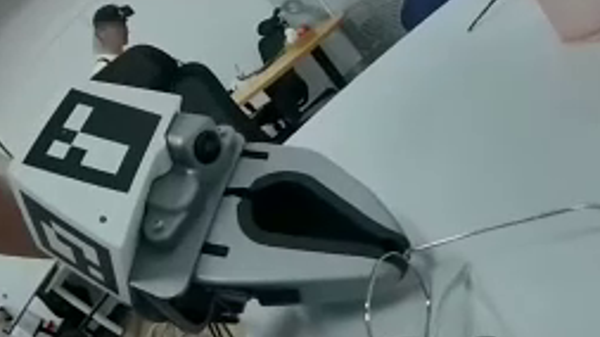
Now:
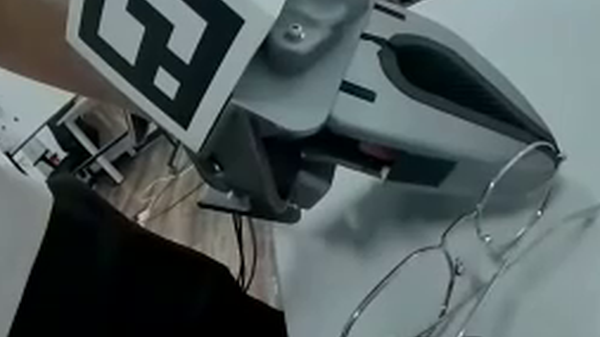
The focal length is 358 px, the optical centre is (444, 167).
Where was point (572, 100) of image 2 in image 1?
[448, 156]
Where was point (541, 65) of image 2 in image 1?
[426, 130]
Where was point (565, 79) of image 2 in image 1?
[443, 138]
